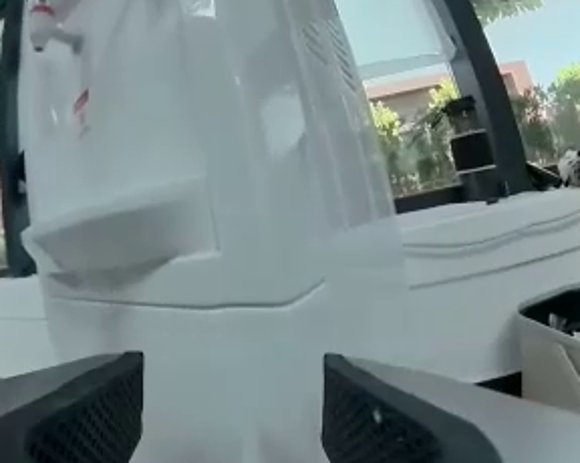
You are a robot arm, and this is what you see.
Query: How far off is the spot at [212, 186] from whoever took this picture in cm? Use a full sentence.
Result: Looking through the camera, the spot at [212, 186] is about 12 centimeters away.
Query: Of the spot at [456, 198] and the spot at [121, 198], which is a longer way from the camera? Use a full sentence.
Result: Comparing the spot at [456, 198] with the spot at [121, 198], the object at greater depth is the spot at [456, 198].
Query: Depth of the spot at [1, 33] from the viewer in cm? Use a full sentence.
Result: The depth of the spot at [1, 33] is 93 centimeters.
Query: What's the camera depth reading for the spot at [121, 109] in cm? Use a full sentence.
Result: The camera sees the spot at [121, 109] at a depth of 19 centimeters.
